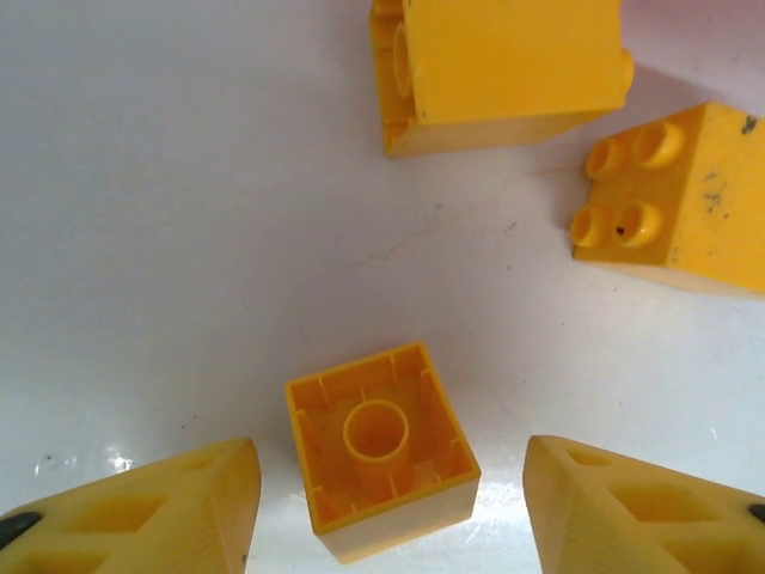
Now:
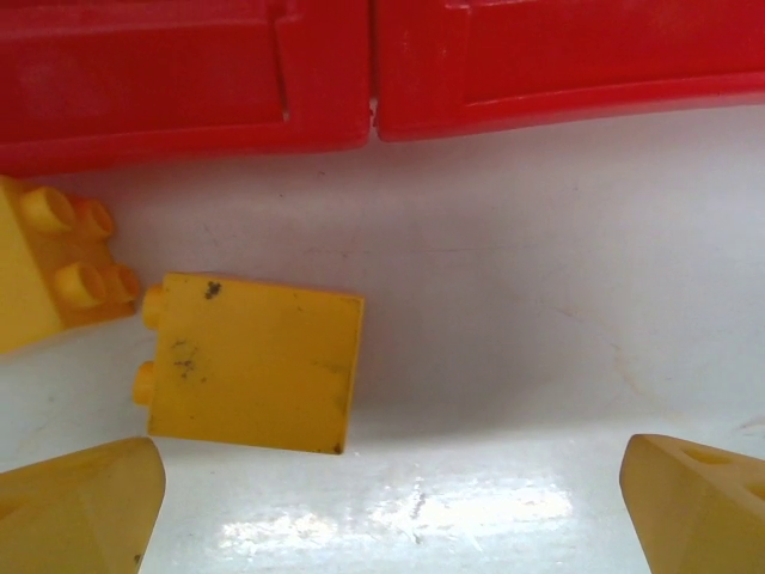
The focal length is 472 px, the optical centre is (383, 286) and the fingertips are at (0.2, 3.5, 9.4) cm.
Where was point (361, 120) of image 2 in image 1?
out of view
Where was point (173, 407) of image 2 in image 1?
[695, 241]
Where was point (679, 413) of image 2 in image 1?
out of view
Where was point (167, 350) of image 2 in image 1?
[700, 182]
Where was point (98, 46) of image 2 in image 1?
out of view
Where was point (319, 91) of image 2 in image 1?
out of view
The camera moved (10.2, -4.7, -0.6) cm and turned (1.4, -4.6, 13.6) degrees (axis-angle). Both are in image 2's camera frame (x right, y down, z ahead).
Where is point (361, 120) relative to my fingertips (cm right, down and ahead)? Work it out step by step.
Same point in image 1: out of view, so can't triangulate
Depth by eye ≈ 9.1 cm
Right of the camera = (x - centre x) · depth / focal length = (361 - 383) · 9.1 / 472 = -0.4 cm
Down from the camera = (y - centre y) · depth / focal length = (120 - 286) · 9.1 / 472 = -3.2 cm
From the fingertips = (right, down, depth) - fingertips = (-0.4, -3.2, 9.1) - (0.2, 3.5, 9.4) = (-0.6, -6.7, -0.3) cm
If I closed now, would that point be between the fingertips? no
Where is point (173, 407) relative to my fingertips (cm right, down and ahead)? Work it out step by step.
Same point in image 1: (695, 241)
Lens distortion: small
With the camera's turn undone = (695, 241) rotated by (-1.4, 4.6, -13.6) degrees = (731, 170)
Disparity in x = 731 - 173 = 558 px
Pixels from centre = 731 - 383 = 348 px
Depth = (focal length · move right - pixels from centre · move ahead) / disparity = (472 · 10.2 - 348 · (-0.6)) / 558 = (4814.4 - (-208.8)) / 558 = 5023.2 / 558 = 9.0 cm
Right of the camera = (x - centre x) · depth / focal length = (173 - 383) · 9.0 / 472 = -4.0 cm
Down from the camera = (y - centre y) · depth / focal length = (407 - 286) · 9.0 / 472 = 2.3 cm
From the fingertips = (right, down, depth) - fingertips = (-4.0, 2.3, 9.0) - (0.2, 3.5, 9.4) = (-4.2, -1.2, -0.4) cm
If I closed now, would that point be between the fingertips? maybe
